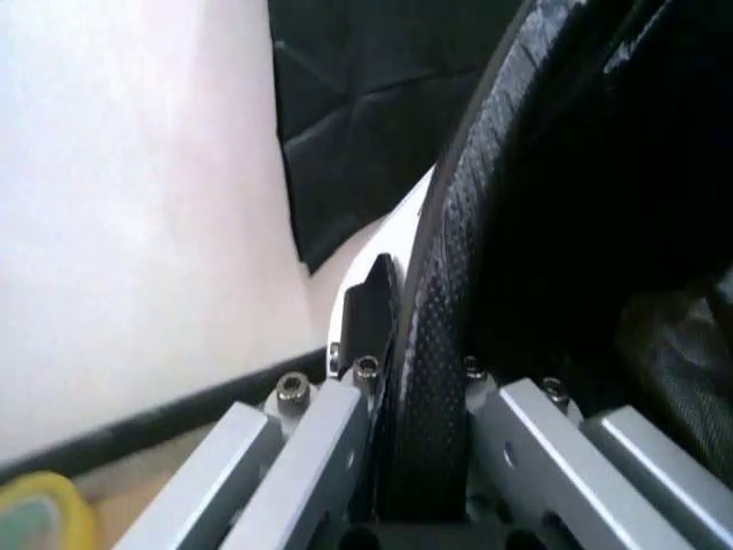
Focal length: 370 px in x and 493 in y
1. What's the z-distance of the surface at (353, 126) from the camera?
It's 0.365 meters away.
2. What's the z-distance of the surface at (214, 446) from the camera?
It's 0.074 meters away.
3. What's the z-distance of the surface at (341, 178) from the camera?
It's 0.381 meters away.
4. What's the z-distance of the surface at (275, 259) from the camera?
It's 0.457 meters away.
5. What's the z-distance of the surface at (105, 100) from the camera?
It's 0.323 meters away.
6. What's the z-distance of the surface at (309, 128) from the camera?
It's 0.338 meters away.
